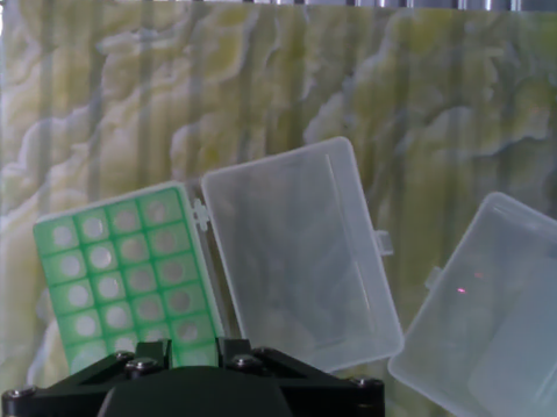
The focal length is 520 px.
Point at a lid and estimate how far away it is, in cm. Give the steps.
Location: (297, 238)
Edges: (275, 155), (334, 369)
Apparent size = √((334 − 275)² + (369 − 155)²) = 222 px
Actual size ≈ 17.5 cm
Distance = focal length × actual size / apparent size = 520 × 17.5 / 222 = 41.0 cm
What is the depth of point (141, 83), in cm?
41.8
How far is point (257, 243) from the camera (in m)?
0.416
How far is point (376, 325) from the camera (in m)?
0.413
